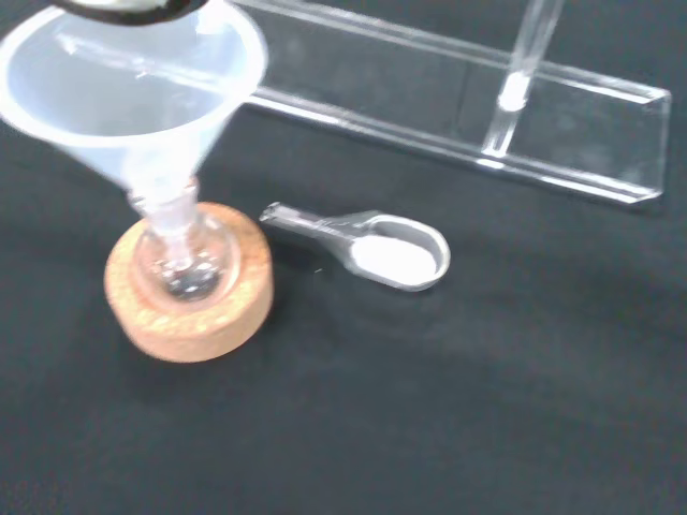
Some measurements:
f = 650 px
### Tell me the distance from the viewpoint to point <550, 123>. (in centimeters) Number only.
42.9

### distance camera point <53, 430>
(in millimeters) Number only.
307

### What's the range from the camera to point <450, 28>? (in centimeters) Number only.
47.9

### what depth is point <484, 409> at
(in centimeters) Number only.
32.2

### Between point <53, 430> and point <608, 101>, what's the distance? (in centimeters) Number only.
38.7

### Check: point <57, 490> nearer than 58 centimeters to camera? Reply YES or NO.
YES

